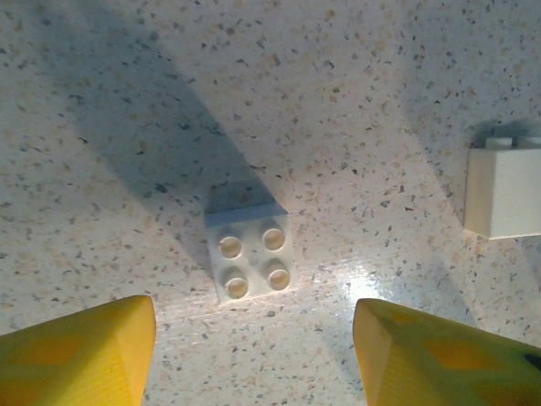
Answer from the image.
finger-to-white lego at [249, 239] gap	4.1 centimeters
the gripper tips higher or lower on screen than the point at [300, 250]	lower
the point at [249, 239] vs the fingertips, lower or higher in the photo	higher
